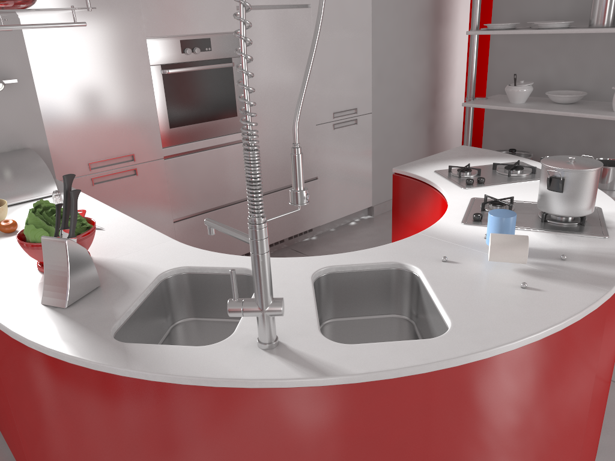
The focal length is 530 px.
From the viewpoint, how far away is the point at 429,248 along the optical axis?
1.67m

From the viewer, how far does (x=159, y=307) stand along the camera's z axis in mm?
1577

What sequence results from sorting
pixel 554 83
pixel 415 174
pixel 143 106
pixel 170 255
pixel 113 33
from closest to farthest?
pixel 170 255 < pixel 415 174 < pixel 113 33 < pixel 143 106 < pixel 554 83

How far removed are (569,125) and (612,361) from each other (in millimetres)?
2934

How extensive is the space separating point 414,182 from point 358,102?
1729 millimetres

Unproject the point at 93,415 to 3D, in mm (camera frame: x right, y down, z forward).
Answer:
(-506, 438, 1258)

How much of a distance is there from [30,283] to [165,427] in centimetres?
69

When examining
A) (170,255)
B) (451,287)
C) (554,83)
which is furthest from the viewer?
(554,83)

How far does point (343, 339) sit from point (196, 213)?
1.99 meters

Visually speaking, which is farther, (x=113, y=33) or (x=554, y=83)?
(x=554, y=83)

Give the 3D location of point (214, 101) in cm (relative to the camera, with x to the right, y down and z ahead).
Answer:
(-56, -78, 319)

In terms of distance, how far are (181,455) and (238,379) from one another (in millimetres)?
270

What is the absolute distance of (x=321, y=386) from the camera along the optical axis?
110 centimetres

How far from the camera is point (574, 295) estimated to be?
136cm

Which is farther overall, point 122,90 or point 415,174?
point 122,90

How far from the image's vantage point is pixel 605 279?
143cm

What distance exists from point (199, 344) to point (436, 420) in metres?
0.72

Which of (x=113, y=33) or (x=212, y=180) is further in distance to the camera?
(x=212, y=180)

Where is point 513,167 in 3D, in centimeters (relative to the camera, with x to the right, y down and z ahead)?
(93, -28, 239)

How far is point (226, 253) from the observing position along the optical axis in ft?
11.6

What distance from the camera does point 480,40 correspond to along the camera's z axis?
470 cm

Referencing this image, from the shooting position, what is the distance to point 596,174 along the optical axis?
5.62 feet

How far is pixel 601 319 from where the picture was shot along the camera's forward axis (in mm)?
1378
